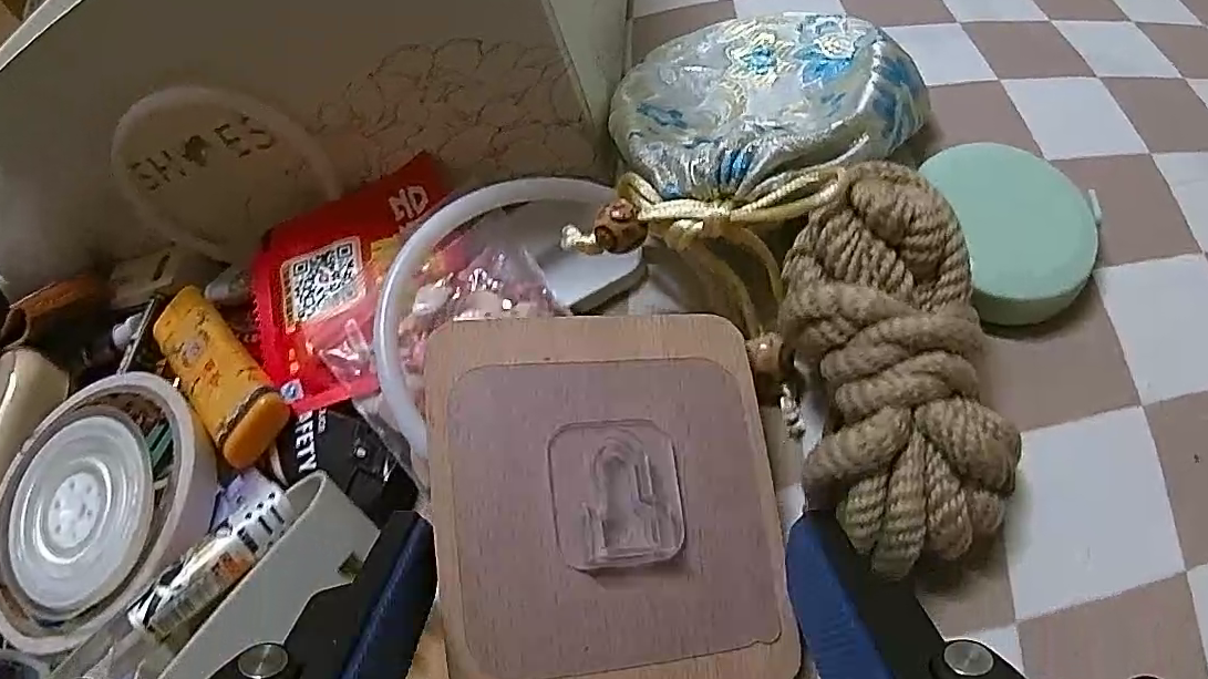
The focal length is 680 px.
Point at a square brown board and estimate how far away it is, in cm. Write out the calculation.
Location: (482, 487)
Opposite edges: (436, 536), (774, 493)
Span in the image = √((774 − 436)² + (536 − 493)²) = 341 px
True span ≈ 5.8 cm
Distance from the camera = focal length × true span ÷ span in the image = 680 × 5.8 ÷ 341 = 11.6 cm
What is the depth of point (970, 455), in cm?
9.8
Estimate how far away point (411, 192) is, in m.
0.186
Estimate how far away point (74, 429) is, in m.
0.139
